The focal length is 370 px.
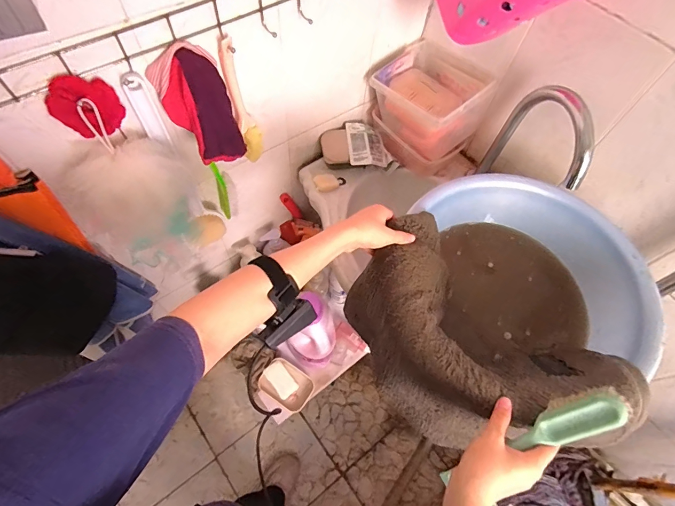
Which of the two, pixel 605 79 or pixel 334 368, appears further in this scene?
pixel 334 368

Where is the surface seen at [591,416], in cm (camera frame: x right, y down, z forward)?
(26.3, 16.9, 38.1)

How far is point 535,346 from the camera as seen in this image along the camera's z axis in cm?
57.4

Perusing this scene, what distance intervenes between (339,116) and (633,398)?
26.05 inches

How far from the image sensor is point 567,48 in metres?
0.560

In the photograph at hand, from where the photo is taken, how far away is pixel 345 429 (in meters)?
1.248

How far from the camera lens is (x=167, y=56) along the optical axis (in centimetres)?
44.8

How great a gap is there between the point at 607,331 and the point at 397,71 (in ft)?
1.905

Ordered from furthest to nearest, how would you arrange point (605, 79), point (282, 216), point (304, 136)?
point (282, 216) > point (304, 136) > point (605, 79)

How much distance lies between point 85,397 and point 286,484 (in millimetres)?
1112

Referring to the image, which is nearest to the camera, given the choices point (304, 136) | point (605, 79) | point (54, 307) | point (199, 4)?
point (199, 4)

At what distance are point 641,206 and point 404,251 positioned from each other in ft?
1.372

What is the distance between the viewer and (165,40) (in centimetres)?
44.3

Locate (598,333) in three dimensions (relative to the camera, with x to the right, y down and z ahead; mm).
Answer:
(405, 126, 571)

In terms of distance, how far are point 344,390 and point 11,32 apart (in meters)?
1.228

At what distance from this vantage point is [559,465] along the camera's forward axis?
0.994m

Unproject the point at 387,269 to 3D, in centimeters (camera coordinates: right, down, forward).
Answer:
(7.2, 2.3, 52.2)

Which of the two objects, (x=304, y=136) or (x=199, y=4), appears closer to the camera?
(x=199, y=4)

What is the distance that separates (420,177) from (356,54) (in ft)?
0.885

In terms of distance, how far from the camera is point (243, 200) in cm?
76.8

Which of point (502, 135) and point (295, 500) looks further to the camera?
point (295, 500)

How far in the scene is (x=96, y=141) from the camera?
47.0cm

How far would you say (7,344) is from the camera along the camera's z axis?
1.936 ft
